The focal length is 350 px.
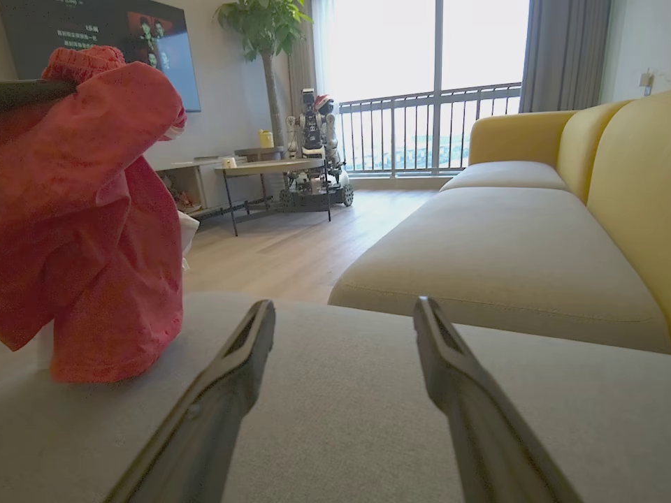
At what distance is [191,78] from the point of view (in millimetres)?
2630

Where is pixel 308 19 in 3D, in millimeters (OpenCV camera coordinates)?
(-240, -2107, 3134)

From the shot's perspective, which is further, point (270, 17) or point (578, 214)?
point (270, 17)

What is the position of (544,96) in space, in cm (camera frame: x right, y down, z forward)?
(169.9, -125.9, 277.9)

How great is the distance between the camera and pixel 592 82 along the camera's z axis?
2.565 meters

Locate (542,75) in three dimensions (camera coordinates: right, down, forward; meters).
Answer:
(1.664, -1.415, 2.743)

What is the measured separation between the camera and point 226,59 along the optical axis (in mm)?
2981

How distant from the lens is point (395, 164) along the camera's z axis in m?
3.704

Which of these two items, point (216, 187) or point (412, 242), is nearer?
point (412, 242)

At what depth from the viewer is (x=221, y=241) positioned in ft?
7.733

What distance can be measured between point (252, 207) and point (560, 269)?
9.388 feet

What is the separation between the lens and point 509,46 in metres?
2.905

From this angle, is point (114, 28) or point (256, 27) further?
point (256, 27)

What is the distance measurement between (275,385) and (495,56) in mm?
3524

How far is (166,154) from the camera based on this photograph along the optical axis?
260.4 centimetres

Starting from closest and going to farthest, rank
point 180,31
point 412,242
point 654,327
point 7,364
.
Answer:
point 654,327 < point 412,242 < point 7,364 < point 180,31

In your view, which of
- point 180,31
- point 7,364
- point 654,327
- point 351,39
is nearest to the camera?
point 654,327

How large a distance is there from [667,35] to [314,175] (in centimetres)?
232.0

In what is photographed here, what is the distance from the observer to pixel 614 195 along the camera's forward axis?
2.925 feet

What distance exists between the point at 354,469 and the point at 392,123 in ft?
12.144

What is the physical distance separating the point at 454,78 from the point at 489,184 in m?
2.140

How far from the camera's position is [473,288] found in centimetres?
61.0

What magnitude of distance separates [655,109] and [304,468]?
1005 mm
